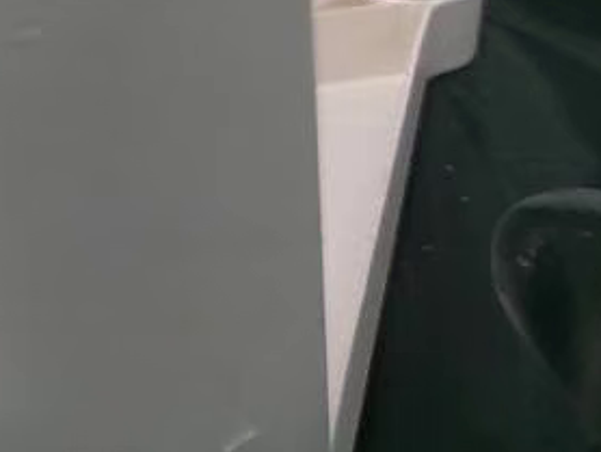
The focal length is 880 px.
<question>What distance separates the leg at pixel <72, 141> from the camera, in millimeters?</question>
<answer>around 55 millimeters</answer>
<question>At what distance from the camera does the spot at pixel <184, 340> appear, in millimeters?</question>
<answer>around 62 millimeters</answer>
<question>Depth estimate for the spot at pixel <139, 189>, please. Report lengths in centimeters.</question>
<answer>around 5.6 centimeters</answer>
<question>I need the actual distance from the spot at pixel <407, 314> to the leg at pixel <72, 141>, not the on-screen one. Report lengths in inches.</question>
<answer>around 6.9 inches</answer>
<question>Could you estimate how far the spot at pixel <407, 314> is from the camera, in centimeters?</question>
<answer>around 22.4 centimeters</answer>
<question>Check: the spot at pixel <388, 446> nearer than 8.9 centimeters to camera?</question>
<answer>no</answer>
